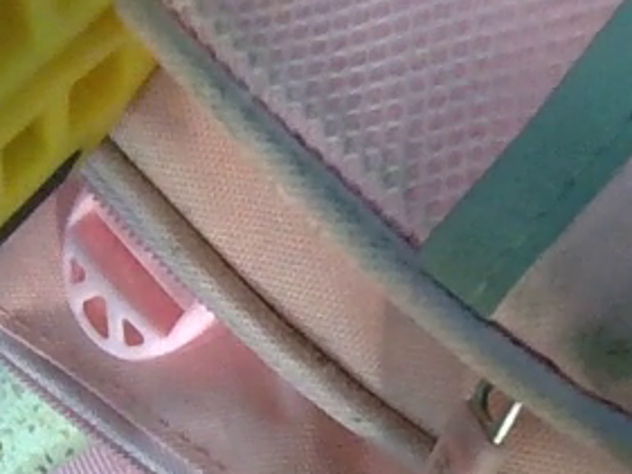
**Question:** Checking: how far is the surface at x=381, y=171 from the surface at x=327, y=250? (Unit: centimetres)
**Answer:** 1.4 centimetres.

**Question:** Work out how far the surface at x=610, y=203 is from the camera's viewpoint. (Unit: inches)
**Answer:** 2.8 inches.

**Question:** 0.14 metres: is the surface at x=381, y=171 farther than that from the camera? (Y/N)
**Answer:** N.

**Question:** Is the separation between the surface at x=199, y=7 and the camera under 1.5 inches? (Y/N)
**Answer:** N.

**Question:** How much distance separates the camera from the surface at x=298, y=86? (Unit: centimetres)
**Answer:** 8.4 centimetres.

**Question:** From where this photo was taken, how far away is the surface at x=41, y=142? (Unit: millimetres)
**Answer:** 98 millimetres.

